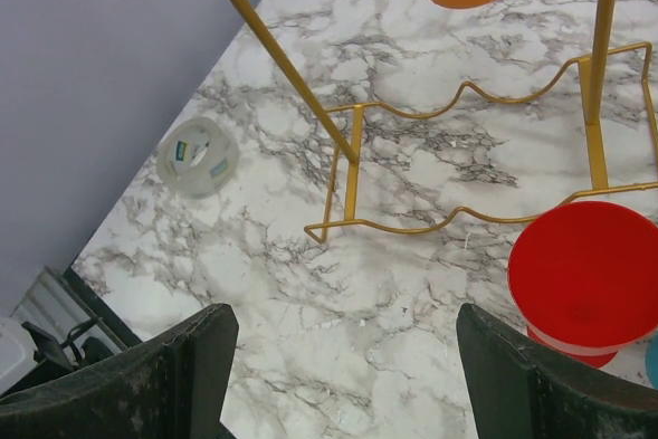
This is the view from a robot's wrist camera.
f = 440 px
1. How far away is the red cup seen at (x=594, y=270) from the hand's fingertips (inches)?
8.1
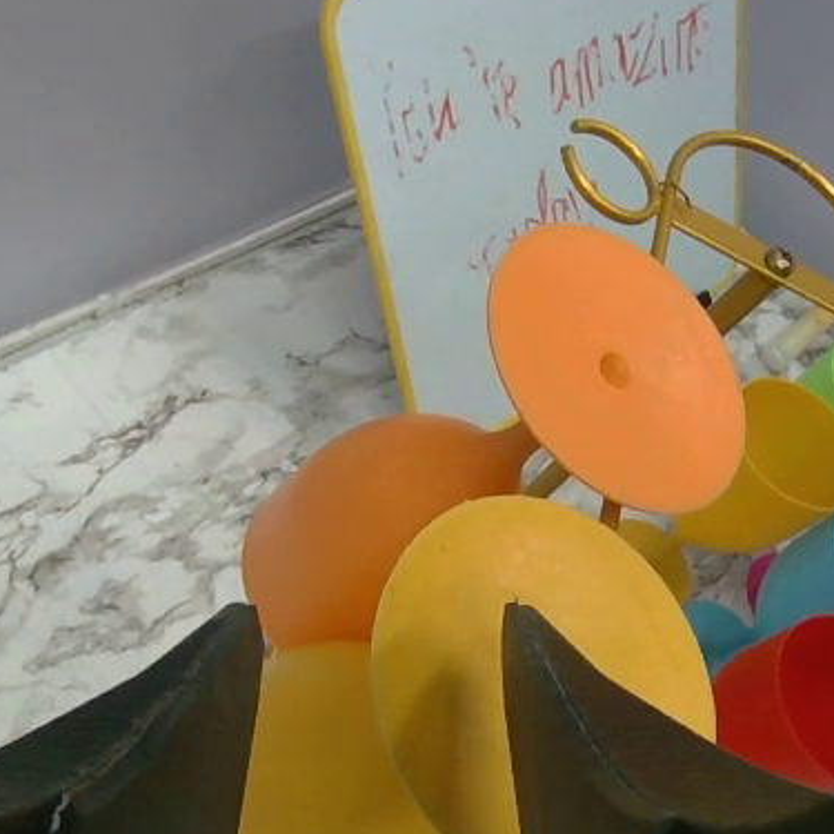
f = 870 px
2. How far away is the red cup seen at (x=817, y=697) from the hand's fingertips (inches)?
15.3
